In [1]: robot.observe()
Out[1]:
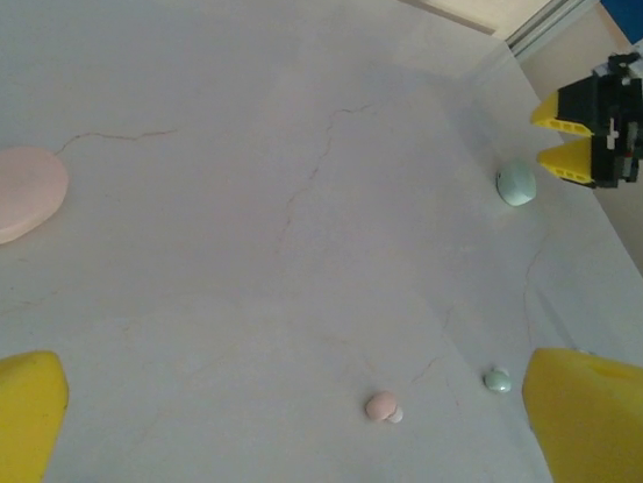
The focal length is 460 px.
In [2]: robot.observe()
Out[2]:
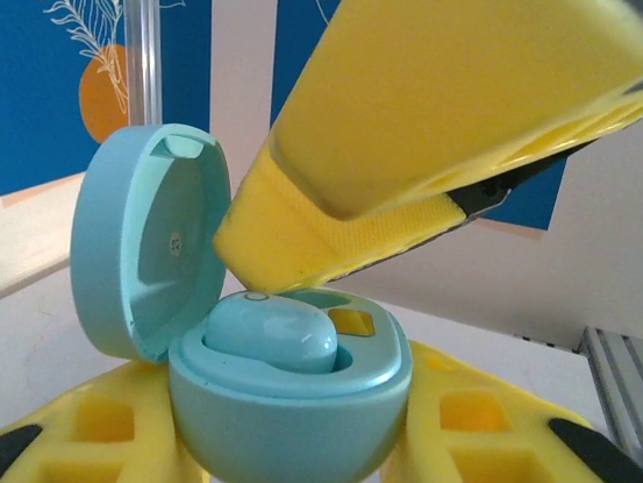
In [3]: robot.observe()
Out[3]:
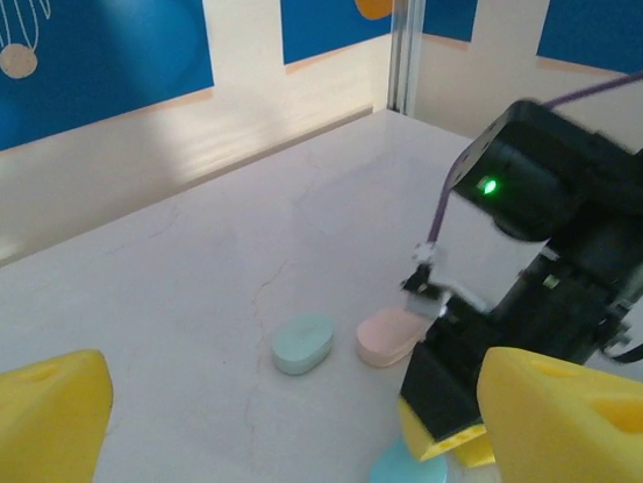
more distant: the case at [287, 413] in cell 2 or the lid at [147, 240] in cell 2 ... the lid
